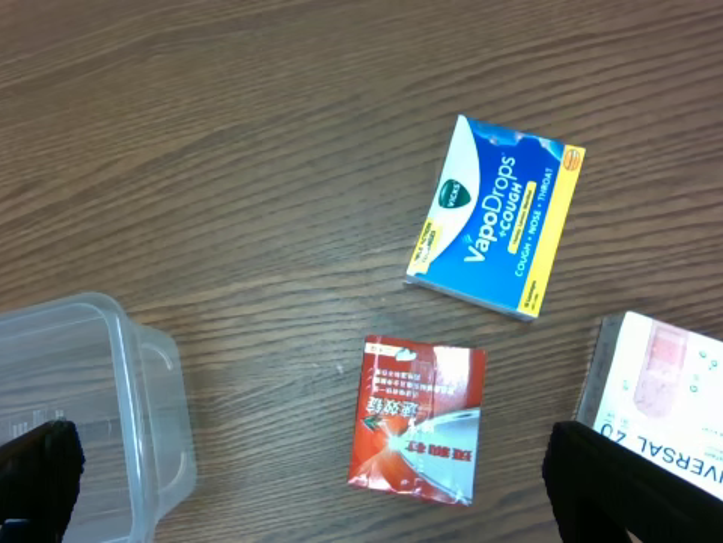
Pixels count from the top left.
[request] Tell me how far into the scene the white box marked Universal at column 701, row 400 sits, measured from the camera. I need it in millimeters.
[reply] 254 mm
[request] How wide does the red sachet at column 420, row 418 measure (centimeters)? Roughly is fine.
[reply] 7 cm
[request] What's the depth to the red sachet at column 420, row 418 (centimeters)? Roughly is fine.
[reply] 28 cm
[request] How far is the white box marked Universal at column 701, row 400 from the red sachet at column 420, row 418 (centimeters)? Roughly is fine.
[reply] 14 cm
